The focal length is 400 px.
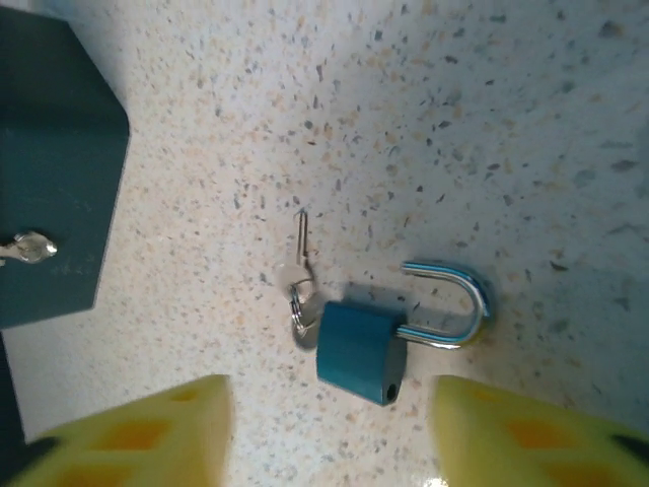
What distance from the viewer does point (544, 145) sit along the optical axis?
0.265 ft

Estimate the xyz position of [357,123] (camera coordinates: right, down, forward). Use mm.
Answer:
(9, -35, 111)

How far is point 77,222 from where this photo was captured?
0.232 meters

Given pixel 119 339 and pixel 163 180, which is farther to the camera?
pixel 119 339

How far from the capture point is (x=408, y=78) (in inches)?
3.90

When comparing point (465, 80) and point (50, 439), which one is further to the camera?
point (465, 80)

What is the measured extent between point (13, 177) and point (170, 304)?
0.097 m

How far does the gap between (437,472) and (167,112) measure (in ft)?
0.585

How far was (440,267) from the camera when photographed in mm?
99

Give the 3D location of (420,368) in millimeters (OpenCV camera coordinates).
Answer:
(26, 33, 108)

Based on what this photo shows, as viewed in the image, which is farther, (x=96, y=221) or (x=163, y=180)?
(x=96, y=221)

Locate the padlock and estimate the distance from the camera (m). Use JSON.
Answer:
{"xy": [360, 353], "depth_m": 0.107}

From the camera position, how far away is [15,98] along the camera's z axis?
182mm

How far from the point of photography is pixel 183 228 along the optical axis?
7.36 inches

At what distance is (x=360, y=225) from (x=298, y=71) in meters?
0.053

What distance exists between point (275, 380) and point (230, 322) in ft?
0.109

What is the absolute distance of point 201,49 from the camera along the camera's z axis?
157 mm

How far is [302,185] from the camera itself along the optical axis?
129 mm
